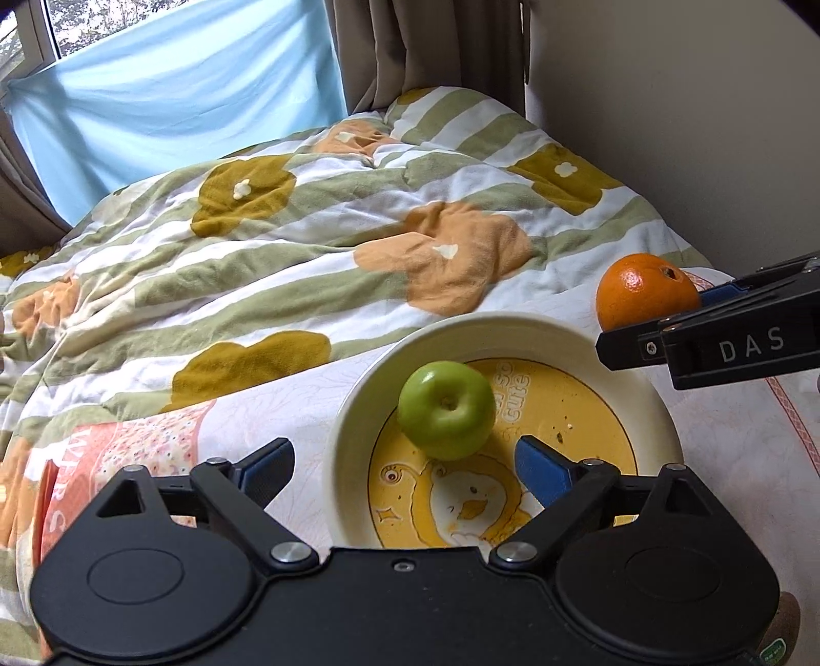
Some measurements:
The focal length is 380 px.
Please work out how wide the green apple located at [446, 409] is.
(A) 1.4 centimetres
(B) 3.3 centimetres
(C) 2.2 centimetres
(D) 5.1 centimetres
(D)
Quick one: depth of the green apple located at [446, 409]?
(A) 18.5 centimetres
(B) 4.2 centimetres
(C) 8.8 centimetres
(A)
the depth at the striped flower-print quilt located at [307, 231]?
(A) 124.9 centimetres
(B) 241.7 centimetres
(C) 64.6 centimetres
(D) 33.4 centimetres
(C)
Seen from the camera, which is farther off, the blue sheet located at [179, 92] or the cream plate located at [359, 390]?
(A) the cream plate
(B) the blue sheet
(B)
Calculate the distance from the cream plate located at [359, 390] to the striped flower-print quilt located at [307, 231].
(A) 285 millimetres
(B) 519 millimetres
(B)
